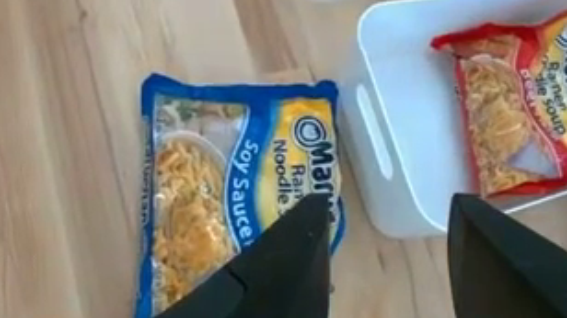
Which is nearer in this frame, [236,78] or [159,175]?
[159,175]

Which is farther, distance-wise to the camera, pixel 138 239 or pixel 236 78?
pixel 236 78

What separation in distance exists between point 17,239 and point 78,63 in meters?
0.109

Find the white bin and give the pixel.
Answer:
(387,87)

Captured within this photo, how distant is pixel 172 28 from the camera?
0.393 meters

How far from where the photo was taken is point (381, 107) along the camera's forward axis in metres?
0.328

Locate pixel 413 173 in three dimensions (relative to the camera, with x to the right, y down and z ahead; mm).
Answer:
(89, 10, 400)

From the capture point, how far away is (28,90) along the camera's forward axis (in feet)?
1.175

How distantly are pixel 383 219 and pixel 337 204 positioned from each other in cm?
3.9

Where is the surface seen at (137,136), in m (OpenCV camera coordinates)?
(-0.087, -0.014, 0.367)

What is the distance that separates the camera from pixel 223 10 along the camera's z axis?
407 mm

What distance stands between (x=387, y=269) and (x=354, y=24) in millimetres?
179

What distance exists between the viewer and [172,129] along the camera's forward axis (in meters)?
0.342

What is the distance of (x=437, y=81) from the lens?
424 millimetres

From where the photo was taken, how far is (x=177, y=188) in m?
0.332

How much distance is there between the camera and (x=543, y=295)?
66 millimetres

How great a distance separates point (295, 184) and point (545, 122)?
0.573 feet

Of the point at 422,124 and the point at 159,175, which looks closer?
the point at 159,175
